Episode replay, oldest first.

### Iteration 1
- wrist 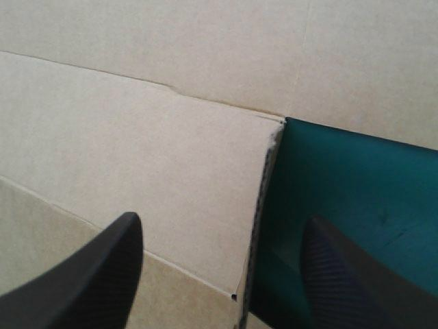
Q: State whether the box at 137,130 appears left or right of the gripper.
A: left

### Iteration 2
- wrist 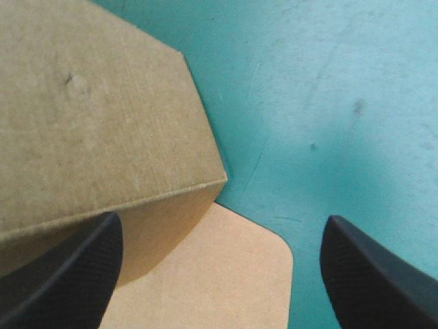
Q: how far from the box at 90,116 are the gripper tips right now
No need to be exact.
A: 7 centimeters
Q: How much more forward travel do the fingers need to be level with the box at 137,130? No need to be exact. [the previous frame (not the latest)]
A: 13 centimeters
